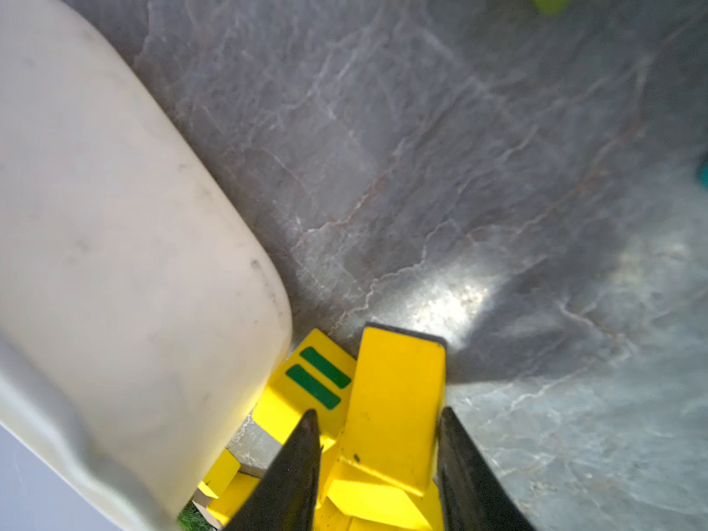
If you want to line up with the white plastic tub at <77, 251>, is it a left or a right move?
left
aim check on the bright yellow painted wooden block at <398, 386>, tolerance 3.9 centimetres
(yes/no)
yes
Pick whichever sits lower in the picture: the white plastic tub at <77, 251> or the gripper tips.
the gripper tips
